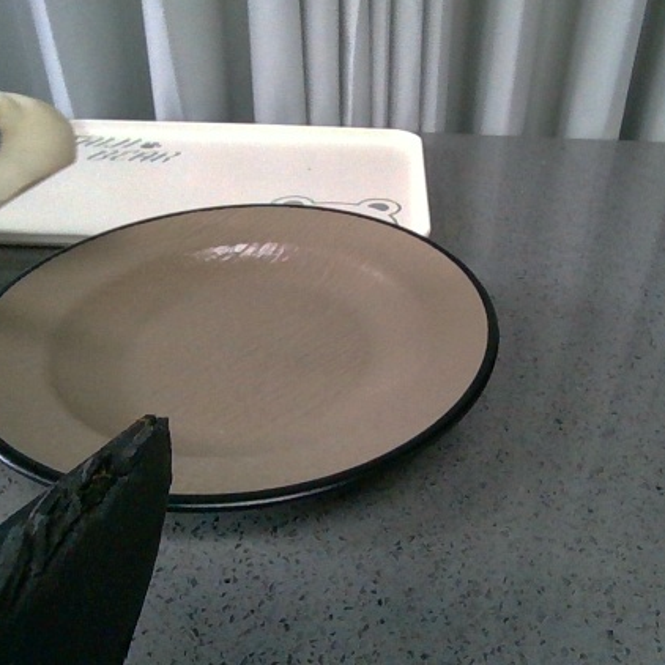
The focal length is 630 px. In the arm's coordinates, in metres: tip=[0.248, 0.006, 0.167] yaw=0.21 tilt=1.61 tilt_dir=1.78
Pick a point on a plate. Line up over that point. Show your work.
Plate: pixel (306, 342)
Going straight down, the gripper lands: below the image
Offset right in the image ≈ -0.036 m
Offset up in the image ≈ 0.178 m
Image right, in the arm's axes = (cos(yaw), sin(yaw)) = (cos(0.21), sin(0.21)) = (0.978, 0.208)
Image up, in the arm's axes = (-sin(yaw), cos(yaw)) = (-0.208, 0.978)
Move = offset right * image right + offset up * image up = -0.036 * (0.978, 0.208) + 0.178 * (-0.208, 0.978) = (-0.072, 0.167) m
New position = tip + move = (0.248, 0.006) + (-0.072, 0.167) = (0.176, 0.173) m
Length of the move = sqrt((-0.072)^2 + 0.167^2) = 0.182 m
Lined up before the move (within 0.02 m)? 0.182 >= 0.02, so no
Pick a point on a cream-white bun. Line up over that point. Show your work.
Cream-white bun: pixel (11, 109)
Going straight down, the gripper lands: below the image
Offset right in the image ≈ -0.137 m
Offset up in the image ≈ 0.158 m
Image right, in the arm's axes = (cos(yaw), sin(yaw)) = (cos(0.21), sin(0.21)) = (0.978, 0.208)
Image up, in the arm's axes = (-sin(yaw), cos(yaw)) = (-0.208, 0.978)
Move = offset right * image right + offset up * image up = -0.137 * (0.978, 0.208) + 0.158 * (-0.208, 0.978) = (-0.167, 0.126) m
New position = tip + move = (0.248, 0.006) + (-0.167, 0.126) = (0.081, 0.132) m
Length of the move = sqrt((-0.167)^2 + 0.126^2) = 0.209 m
Lined up before the move (within 0.02 m)? 0.209 >= 0.02, so no
